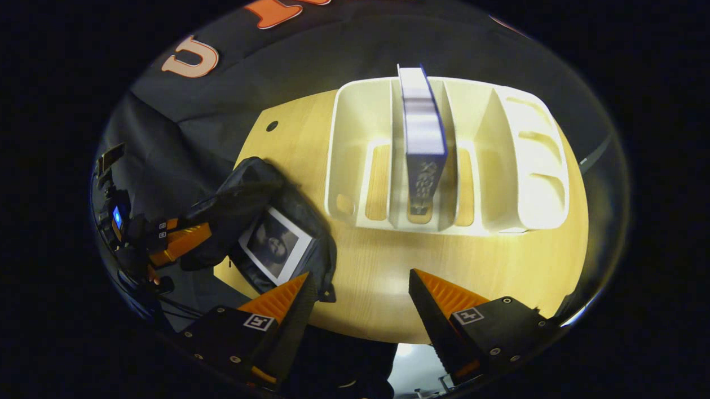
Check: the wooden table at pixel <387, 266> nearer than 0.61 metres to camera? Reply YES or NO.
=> YES
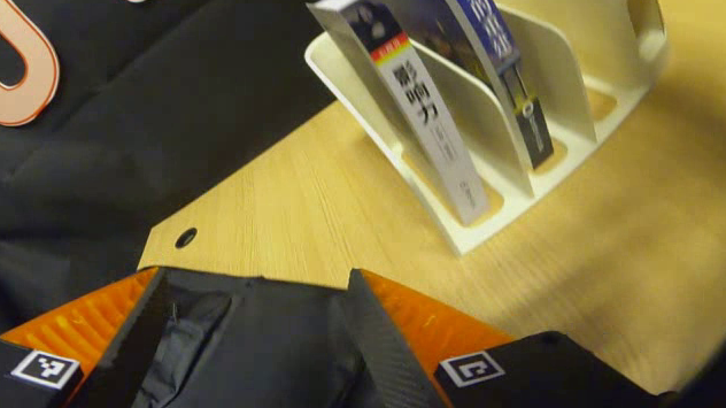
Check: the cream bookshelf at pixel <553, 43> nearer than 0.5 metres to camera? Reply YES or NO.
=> YES
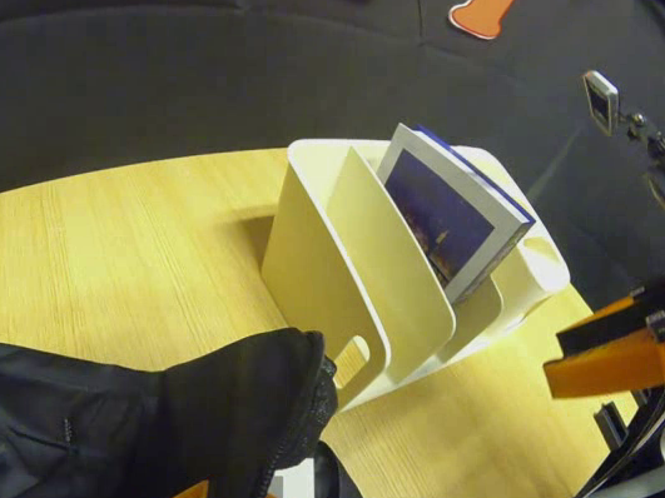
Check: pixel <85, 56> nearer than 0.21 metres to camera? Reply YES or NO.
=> NO
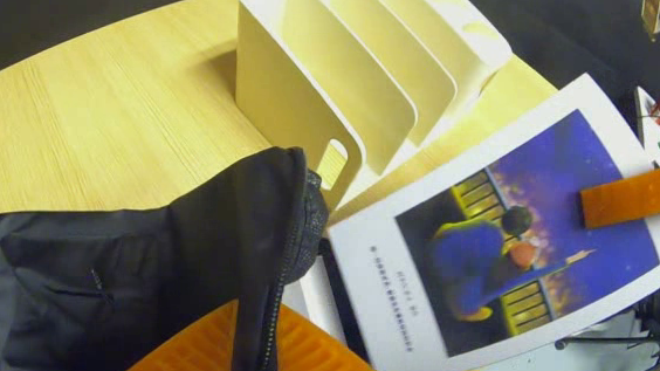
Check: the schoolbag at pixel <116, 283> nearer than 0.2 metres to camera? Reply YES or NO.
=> NO
